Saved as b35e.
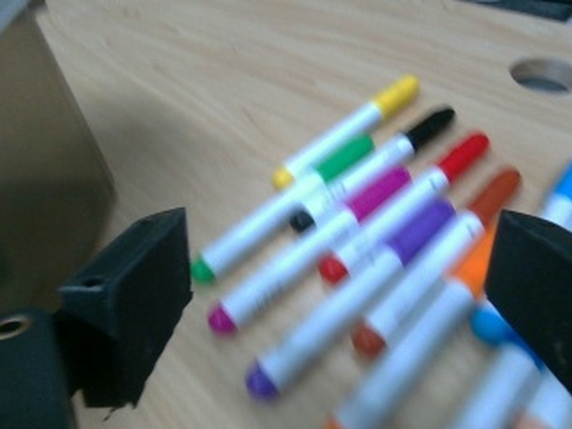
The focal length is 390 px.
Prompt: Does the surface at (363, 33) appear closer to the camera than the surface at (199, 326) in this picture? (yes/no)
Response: no

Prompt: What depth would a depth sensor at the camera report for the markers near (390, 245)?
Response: 18.8 cm

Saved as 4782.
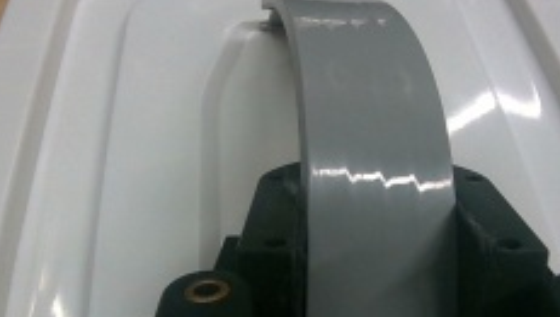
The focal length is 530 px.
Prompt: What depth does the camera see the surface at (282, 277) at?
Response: 8.4 cm

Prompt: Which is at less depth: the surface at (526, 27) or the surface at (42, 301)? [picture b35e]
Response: the surface at (42, 301)

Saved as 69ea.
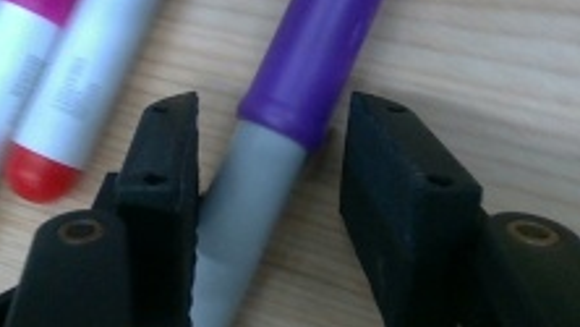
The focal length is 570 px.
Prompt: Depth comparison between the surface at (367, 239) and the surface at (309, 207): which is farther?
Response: the surface at (309, 207)

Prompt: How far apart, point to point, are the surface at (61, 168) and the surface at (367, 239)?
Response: 5.9 cm

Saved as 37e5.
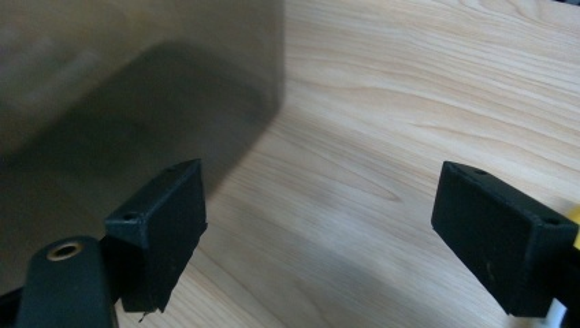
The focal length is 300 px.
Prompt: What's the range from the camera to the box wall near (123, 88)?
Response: 20.3 cm

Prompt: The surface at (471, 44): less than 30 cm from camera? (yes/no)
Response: yes

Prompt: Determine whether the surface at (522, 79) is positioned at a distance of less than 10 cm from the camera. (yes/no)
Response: no

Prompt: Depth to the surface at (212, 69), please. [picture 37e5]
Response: 20.4 cm

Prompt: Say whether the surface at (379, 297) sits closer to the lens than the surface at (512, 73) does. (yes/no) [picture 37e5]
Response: yes

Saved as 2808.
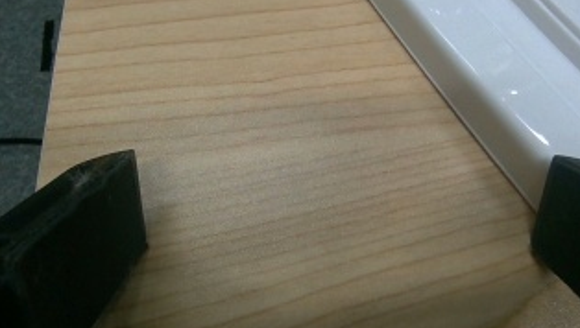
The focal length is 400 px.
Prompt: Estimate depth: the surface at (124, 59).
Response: 11.8 cm

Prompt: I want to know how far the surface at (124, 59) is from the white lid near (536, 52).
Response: 11.9 cm

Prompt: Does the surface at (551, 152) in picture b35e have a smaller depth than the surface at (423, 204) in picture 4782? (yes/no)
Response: no

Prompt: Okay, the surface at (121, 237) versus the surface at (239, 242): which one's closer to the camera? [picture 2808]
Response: the surface at (121, 237)

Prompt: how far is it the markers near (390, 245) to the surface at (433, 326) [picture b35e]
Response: 4.3 cm

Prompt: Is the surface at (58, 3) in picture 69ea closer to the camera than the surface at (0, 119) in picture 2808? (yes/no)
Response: yes

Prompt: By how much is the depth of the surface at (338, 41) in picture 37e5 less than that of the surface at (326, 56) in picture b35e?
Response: 12.7 cm

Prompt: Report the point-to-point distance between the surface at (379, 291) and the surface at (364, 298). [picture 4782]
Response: 0.3 cm

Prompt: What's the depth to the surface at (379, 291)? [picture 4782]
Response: 8.9 cm

